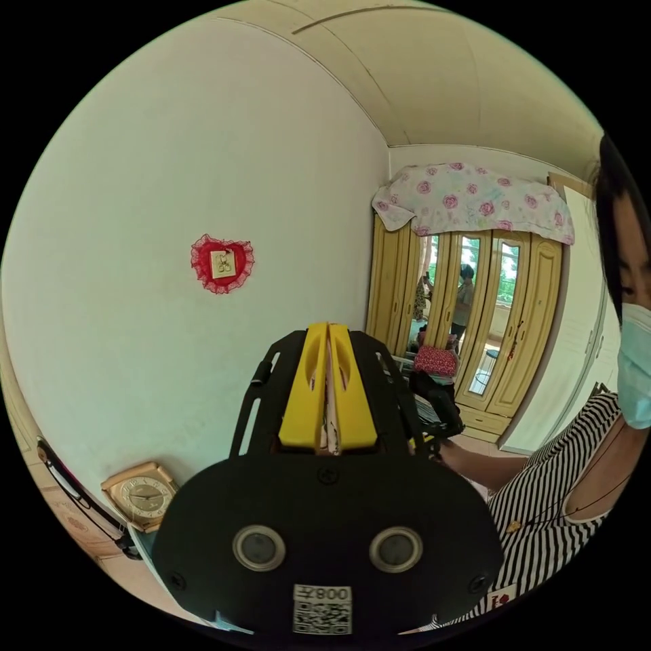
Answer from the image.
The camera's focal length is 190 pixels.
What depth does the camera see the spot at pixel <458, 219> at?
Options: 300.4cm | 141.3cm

141.3cm

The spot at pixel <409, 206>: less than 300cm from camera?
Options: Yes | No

Yes

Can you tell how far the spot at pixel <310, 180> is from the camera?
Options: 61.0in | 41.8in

41.8in

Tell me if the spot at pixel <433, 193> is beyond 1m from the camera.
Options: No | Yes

Yes

